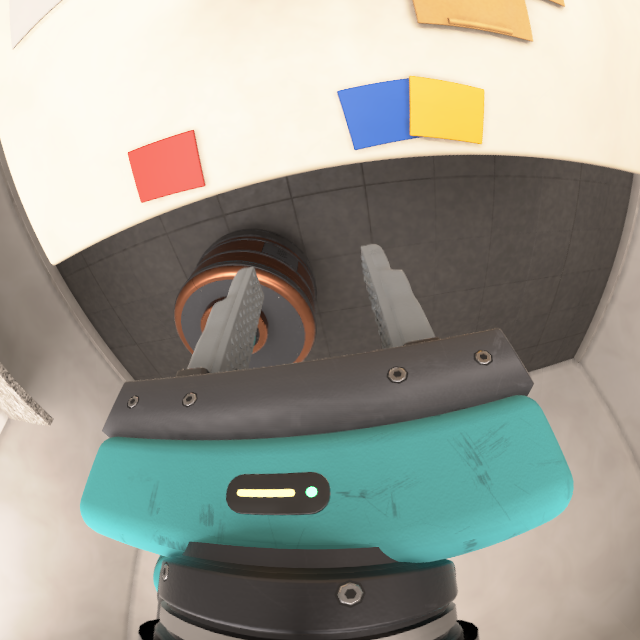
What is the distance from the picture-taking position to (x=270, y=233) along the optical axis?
1.196m

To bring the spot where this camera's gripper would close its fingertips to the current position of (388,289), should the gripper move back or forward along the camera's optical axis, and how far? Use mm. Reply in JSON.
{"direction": "back", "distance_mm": 44}

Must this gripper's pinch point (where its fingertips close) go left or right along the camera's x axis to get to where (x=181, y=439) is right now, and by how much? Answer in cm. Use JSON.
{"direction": "left", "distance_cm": 2.7}

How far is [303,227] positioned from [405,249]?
0.515 metres

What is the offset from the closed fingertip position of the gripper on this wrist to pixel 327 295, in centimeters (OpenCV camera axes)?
(4.5, -10.5, 137.9)

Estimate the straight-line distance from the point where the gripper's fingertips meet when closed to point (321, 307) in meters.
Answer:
1.430

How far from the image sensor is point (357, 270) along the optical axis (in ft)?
4.711

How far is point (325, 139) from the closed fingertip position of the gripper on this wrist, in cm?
33.8

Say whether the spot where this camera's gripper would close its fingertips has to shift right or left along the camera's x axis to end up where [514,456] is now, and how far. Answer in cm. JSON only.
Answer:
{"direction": "right", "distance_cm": 3.9}

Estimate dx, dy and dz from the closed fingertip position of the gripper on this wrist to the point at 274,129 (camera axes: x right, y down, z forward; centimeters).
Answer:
(-6.4, -26.3, 21.5)

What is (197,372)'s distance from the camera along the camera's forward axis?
0.086 metres

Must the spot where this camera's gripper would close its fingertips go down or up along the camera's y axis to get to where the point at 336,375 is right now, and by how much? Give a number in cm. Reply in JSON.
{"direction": "down", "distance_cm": 3.8}

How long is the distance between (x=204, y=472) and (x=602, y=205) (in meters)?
2.232

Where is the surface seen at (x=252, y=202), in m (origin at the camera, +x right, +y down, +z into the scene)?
(-0.305, -0.531, 1.199)

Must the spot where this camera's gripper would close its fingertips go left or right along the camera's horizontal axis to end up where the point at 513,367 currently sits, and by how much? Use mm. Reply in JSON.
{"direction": "right", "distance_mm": 48}

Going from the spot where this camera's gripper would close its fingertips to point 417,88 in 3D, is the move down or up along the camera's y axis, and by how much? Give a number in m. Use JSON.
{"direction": "up", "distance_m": 0.318}

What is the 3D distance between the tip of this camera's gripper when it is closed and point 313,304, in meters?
1.012

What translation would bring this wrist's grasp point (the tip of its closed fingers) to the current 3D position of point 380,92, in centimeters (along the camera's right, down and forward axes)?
(9.5, -31.0, 17.4)

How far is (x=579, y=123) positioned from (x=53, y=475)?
8.524 ft

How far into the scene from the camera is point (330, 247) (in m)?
1.353
